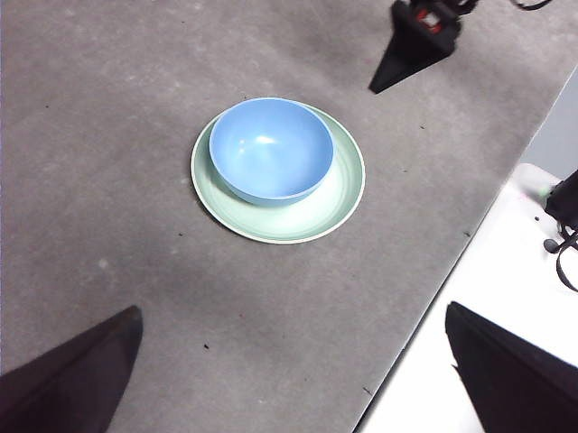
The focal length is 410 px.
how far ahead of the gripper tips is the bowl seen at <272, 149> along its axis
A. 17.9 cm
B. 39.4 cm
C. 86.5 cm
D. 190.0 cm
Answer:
B
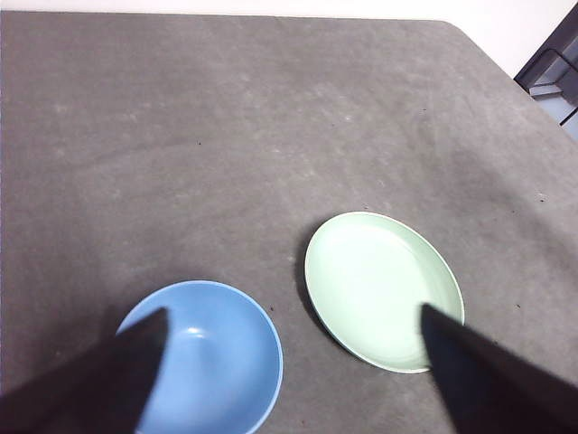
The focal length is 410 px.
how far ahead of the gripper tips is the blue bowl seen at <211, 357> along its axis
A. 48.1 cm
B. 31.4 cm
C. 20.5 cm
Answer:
C
